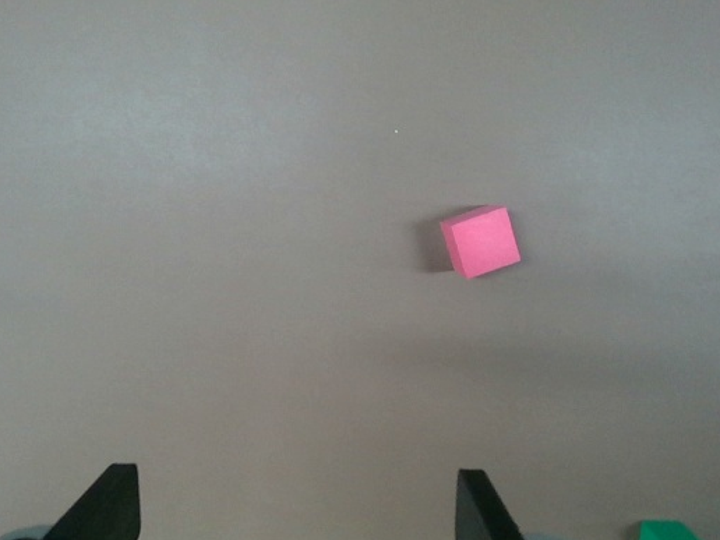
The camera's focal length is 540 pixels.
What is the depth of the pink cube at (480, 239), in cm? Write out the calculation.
True size: about 6.6 cm
Edges: (472, 211), (490, 271)
Apparent size = sqrt((490 - 472)^2 + (271 - 211)^2) = 63 px
Depth = focal length * true size / apparent size = 540 * 6.6 / 63 = 56.6 cm
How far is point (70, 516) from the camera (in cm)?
12.0
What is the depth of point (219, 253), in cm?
62.5
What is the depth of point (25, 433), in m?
0.67
